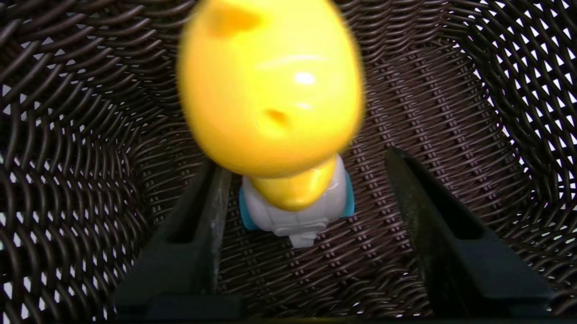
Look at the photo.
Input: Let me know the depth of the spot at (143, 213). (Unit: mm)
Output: The spot at (143, 213) sits 165 mm from the camera.
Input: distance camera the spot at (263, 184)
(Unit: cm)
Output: From where the picture was taken, the spot at (263, 184) is about 12.7 cm away.
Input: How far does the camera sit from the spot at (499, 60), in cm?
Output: The estimated depth of the spot at (499, 60) from the camera is 18.3 cm.
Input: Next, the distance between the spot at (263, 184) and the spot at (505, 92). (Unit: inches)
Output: The segment joining the spot at (263, 184) and the spot at (505, 92) has a length of 6.7 in.
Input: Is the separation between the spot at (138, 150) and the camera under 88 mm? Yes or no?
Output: No
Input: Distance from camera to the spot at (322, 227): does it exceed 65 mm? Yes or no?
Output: Yes
